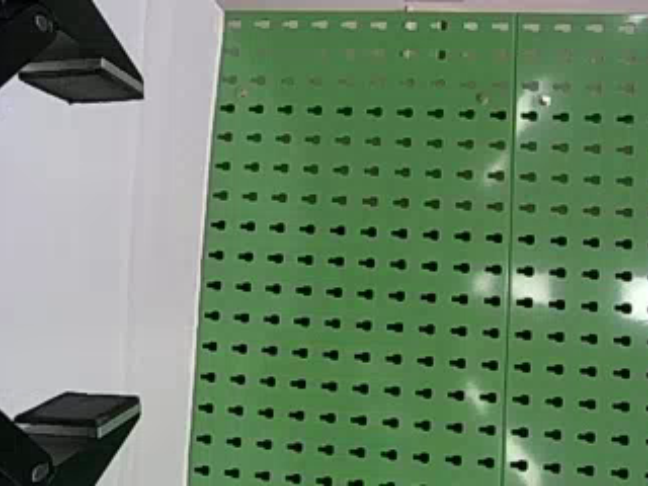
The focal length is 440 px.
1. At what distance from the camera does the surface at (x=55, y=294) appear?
22.4 in
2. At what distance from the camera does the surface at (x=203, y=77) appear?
30.0 in
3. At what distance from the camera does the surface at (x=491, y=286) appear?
27.1 in
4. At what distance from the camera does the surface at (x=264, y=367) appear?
30.8 in
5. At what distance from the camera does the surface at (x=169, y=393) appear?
28.5 in
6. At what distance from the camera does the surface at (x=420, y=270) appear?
27.8 in
